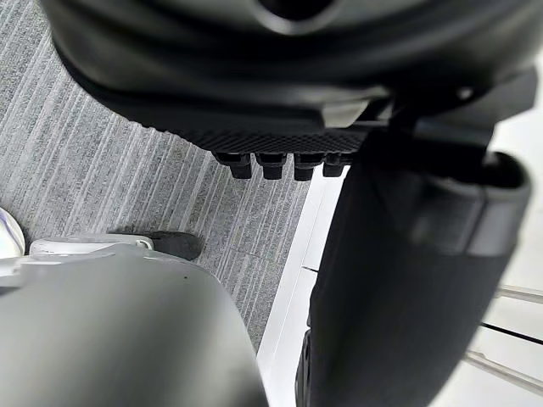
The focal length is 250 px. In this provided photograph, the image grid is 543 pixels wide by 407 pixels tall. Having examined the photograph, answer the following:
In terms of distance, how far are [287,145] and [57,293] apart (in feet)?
0.51

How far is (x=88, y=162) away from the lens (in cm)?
51.4

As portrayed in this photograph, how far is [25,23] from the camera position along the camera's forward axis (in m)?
0.47

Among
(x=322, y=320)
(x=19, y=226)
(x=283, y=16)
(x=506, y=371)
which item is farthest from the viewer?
(x=19, y=226)

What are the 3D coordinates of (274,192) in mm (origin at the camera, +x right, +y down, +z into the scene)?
(-25, -60, 655)

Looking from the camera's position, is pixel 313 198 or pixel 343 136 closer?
pixel 343 136

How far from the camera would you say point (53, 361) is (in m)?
0.09

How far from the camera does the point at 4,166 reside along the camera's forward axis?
46.5 cm

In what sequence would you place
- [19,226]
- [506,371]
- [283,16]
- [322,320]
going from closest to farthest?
1. [283,16]
2. [322,320]
3. [506,371]
4. [19,226]

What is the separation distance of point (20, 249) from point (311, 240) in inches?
22.63

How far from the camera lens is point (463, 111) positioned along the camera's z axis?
0.162 ft

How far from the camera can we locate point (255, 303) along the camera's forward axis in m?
0.63

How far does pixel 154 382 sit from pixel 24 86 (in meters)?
0.67

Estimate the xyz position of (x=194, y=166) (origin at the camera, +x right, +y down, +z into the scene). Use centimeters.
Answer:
(-20.7, -11.2, 58.5)

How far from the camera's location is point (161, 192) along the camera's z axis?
561 millimetres

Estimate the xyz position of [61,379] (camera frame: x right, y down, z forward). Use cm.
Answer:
(-7.4, 5.4, 8.1)

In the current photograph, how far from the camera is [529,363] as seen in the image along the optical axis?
18.9 centimetres

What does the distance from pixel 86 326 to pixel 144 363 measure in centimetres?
3.5

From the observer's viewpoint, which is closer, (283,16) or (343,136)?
(283,16)

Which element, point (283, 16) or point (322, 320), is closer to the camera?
point (283, 16)

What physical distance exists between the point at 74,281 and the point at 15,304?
0.04 meters

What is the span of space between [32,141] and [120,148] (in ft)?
0.50

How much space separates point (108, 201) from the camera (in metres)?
0.53
